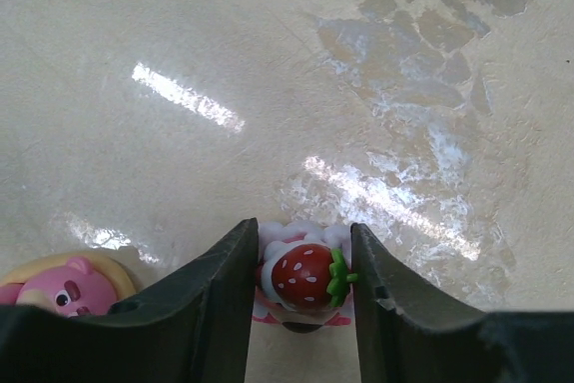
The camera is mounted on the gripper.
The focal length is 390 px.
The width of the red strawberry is 1.9 centimetres.
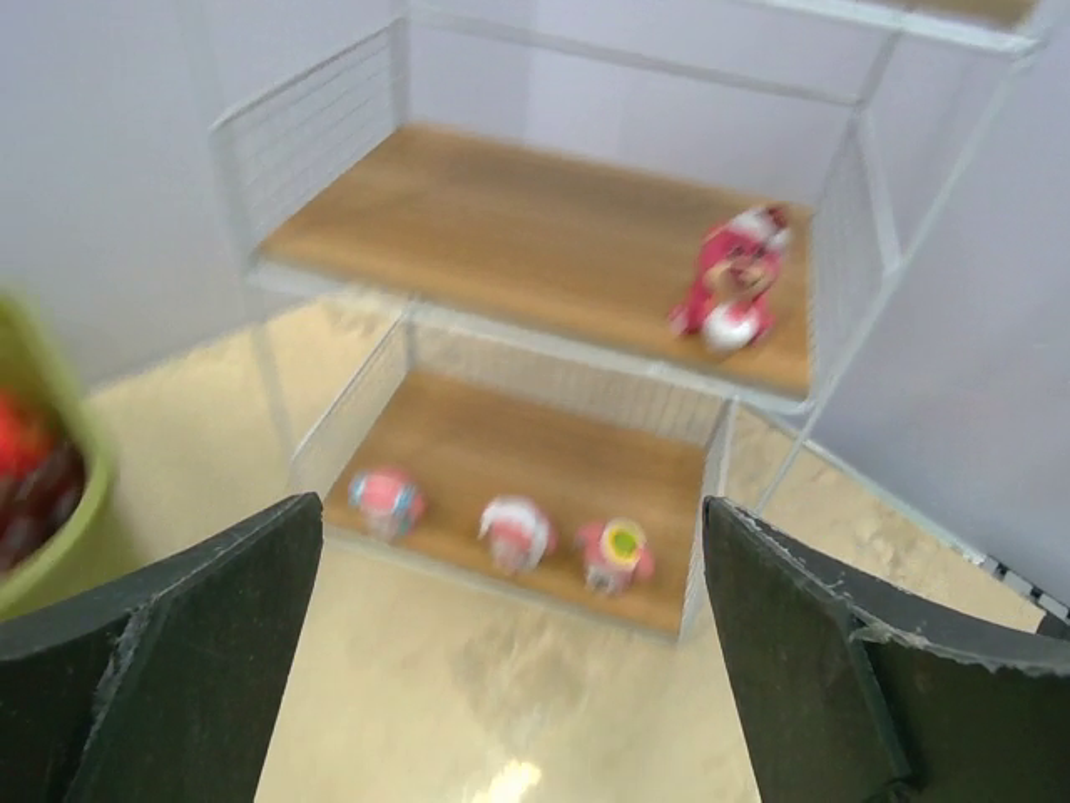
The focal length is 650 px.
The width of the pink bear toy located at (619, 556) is 4.7 centimetres.
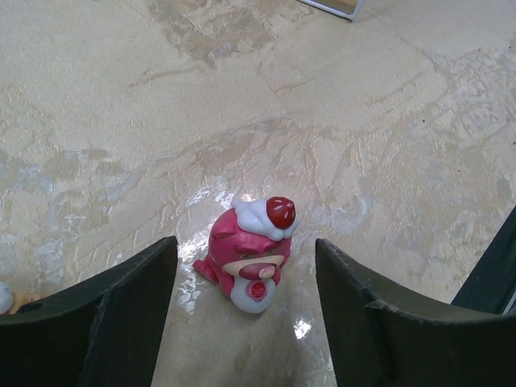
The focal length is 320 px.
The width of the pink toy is 3.6 centimetres.
